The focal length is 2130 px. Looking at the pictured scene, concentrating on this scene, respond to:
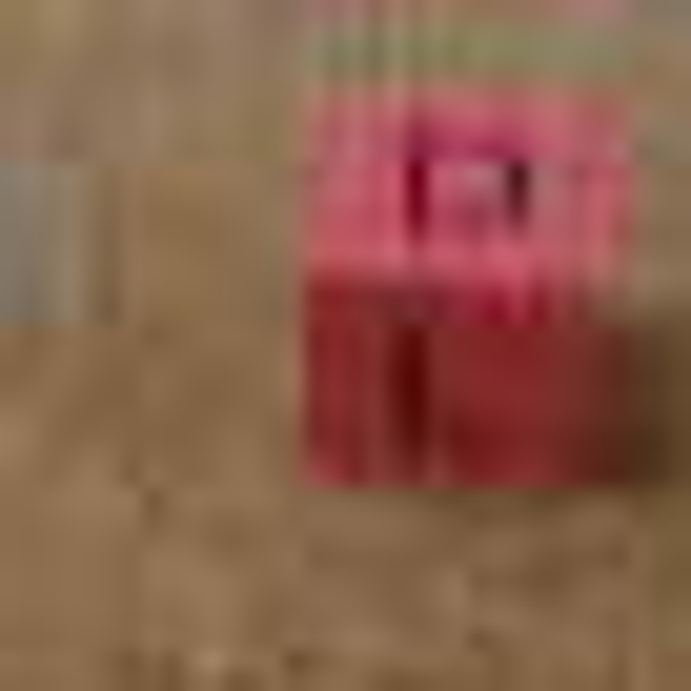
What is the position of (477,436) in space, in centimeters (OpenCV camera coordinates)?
(1.6, 1.1, 26.5)

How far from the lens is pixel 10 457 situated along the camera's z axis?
10.90 inches

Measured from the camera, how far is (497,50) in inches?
13.31

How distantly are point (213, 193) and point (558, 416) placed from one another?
2.97 inches

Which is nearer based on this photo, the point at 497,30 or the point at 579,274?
the point at 579,274

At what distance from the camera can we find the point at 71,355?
290 millimetres

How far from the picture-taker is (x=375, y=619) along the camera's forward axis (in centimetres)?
25.7

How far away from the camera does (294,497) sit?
0.889 ft

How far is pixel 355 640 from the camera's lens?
0.26m

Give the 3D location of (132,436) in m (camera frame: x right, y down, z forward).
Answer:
(-0.027, 0.012, 0.279)

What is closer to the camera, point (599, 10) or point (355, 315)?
point (355, 315)

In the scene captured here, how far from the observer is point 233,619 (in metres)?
0.26

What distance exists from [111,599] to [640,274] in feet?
0.29

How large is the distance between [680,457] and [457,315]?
42 mm

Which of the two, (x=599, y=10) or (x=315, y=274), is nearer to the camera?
(x=315, y=274)

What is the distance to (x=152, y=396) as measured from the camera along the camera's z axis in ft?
0.93

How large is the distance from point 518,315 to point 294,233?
0.06 meters

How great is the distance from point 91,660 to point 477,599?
1.79 inches

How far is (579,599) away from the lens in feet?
0.85

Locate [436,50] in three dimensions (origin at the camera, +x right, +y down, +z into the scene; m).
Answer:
(0.014, -0.047, 0.338)

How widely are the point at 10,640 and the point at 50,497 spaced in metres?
0.02
